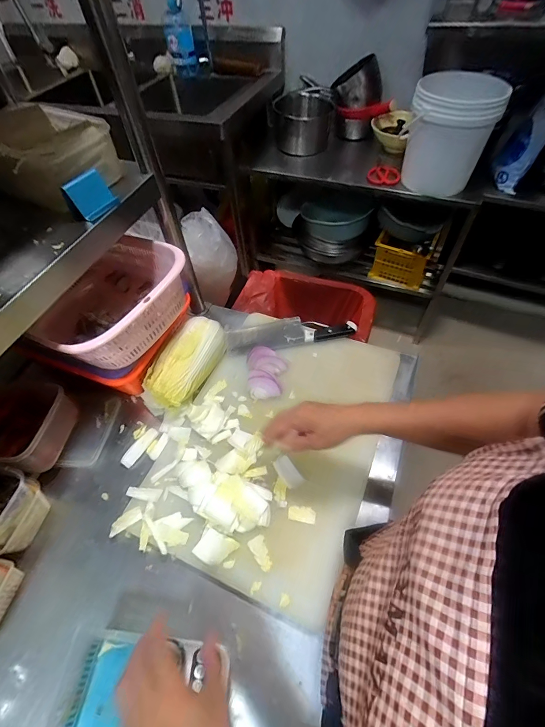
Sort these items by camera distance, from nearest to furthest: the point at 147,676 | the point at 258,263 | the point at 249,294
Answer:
1. the point at 147,676
2. the point at 249,294
3. the point at 258,263

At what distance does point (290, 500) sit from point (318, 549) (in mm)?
81

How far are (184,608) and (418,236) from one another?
189.2cm

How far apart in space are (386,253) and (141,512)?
1608mm

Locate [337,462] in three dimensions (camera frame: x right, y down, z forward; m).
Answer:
(0.109, 0.166, 0.584)

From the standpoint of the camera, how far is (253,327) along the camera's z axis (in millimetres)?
793

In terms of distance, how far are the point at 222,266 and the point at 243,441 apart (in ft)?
1.946

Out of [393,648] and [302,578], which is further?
[302,578]

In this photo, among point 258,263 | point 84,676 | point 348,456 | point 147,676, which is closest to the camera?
point 147,676

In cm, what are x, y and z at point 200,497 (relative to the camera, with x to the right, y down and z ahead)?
(-11.6, 21.8, 56.6)

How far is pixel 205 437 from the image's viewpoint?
0.632 meters

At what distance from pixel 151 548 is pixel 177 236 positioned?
56.4 centimetres

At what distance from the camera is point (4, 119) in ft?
1.861

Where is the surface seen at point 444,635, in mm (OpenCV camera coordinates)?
(102, 162, 207)

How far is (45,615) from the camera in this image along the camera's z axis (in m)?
0.511

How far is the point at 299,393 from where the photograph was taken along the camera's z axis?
69.2cm

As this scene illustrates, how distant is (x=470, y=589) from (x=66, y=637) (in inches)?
21.77

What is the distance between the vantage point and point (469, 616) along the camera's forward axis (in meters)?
0.205

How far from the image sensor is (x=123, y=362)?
0.590 m

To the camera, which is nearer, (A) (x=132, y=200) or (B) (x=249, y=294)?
(A) (x=132, y=200)

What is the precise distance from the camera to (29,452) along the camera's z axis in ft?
1.909

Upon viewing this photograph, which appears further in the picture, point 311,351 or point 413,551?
point 311,351

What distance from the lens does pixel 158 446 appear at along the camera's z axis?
641mm
